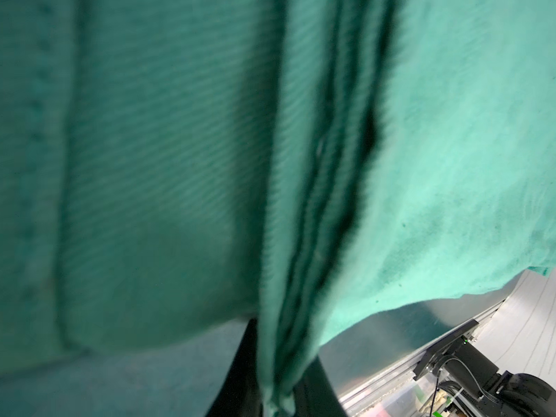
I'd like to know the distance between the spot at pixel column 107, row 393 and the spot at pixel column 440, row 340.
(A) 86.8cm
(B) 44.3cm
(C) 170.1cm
B
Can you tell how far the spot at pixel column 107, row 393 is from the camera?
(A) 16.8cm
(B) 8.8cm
B
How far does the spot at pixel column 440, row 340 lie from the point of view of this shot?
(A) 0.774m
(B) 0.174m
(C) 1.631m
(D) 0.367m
D
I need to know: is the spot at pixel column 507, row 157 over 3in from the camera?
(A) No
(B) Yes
B
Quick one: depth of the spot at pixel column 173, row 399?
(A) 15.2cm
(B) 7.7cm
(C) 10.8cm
C
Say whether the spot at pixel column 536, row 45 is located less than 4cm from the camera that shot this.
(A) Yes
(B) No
B
